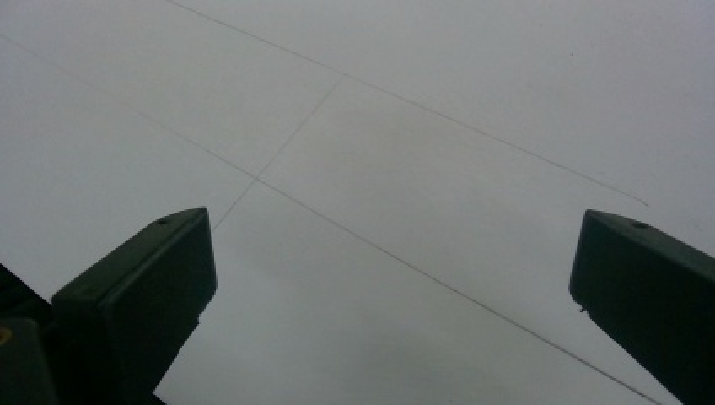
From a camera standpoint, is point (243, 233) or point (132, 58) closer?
point (243, 233)

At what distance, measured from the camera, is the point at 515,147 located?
21.1cm

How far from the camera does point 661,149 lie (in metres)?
0.206

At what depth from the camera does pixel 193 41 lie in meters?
0.265

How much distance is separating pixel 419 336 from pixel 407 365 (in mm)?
13

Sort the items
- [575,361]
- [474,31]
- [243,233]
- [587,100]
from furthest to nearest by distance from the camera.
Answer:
[474,31] → [587,100] → [243,233] → [575,361]

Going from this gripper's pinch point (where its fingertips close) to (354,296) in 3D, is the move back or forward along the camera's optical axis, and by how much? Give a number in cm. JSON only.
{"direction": "forward", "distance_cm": 6.4}

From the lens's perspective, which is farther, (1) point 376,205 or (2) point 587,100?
(2) point 587,100

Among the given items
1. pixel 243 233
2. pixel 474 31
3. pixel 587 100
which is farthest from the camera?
pixel 474 31

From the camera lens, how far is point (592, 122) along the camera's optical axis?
0.216m

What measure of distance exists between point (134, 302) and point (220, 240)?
0.133m

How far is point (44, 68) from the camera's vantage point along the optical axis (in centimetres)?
25.7

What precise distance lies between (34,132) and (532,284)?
1.004ft

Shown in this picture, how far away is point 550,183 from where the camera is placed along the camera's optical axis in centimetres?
19.9

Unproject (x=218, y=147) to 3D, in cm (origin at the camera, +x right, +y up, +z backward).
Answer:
(-8.3, 3.3, -22.0)

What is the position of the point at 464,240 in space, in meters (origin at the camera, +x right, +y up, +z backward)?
(0.055, -0.020, -0.187)

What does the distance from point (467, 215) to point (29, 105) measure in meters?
0.289

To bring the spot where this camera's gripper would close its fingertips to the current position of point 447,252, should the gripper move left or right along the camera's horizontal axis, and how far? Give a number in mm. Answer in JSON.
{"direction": "right", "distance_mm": 37}

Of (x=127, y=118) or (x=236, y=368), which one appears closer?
(x=236, y=368)

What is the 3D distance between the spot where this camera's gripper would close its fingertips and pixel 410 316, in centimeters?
7.7

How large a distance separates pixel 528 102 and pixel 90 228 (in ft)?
0.869

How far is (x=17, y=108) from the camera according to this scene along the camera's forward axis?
241 mm

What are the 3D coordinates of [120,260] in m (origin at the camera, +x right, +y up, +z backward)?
(-0.044, -0.011, -0.068)

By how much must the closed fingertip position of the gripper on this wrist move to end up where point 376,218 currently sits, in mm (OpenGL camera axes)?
(2, -2, -82)

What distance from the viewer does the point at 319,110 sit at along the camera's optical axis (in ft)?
0.754

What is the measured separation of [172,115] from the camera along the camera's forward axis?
0.233m
